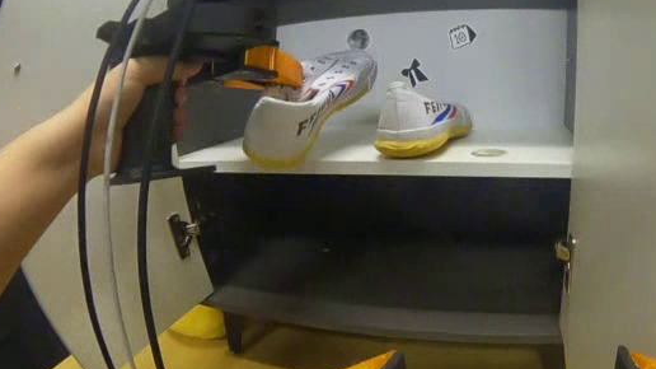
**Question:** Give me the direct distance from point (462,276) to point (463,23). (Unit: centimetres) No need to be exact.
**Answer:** About 42 centimeters

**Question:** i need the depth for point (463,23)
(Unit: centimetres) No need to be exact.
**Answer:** About 54 centimeters

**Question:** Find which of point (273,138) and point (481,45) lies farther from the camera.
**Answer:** Point (481,45)

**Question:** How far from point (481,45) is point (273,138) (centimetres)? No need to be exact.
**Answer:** About 37 centimeters

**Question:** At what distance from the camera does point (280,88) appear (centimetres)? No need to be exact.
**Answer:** About 39 centimeters

